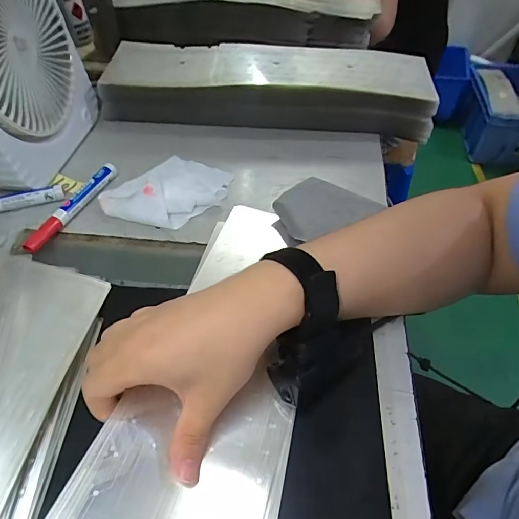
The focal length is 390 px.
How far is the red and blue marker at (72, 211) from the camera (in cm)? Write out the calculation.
Edge pixels: (25, 251), (114, 167)
Actual size parallel to the image plane ≈ 13.2 cm
Size in pixels = √((114 - 25)² + (251 - 167)²) = 122 px
Depth = focal length · actual size / size in pixels = 390 · 13.2 / 122 = 42.2 cm
